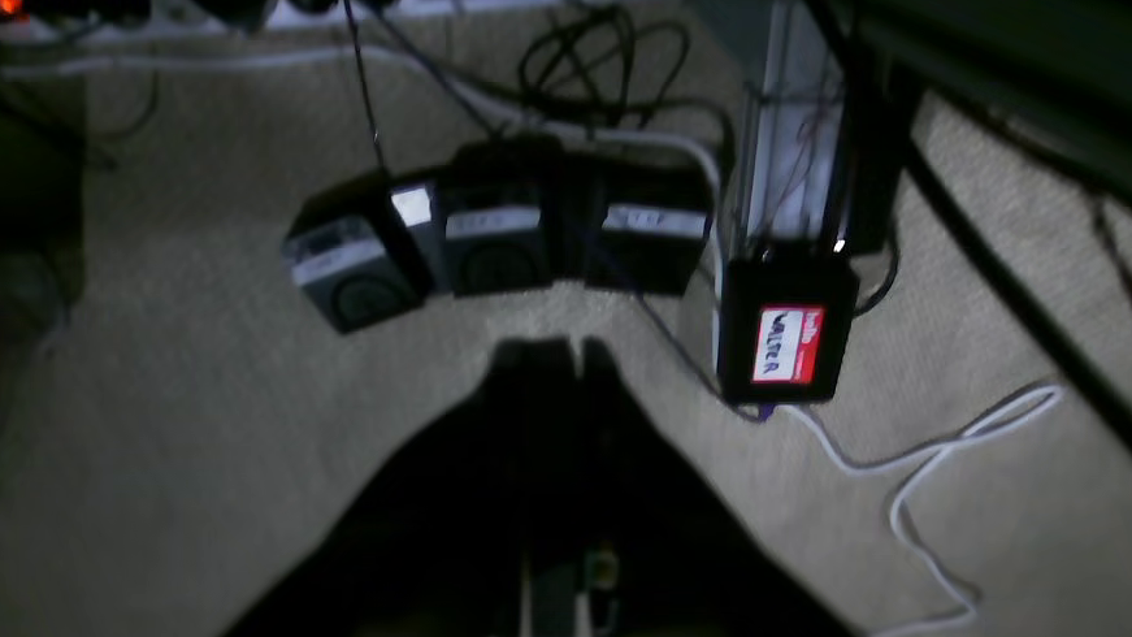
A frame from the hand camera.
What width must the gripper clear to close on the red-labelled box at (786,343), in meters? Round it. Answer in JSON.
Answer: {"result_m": 0.10}
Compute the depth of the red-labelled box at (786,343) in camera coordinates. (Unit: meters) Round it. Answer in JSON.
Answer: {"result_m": 0.59}
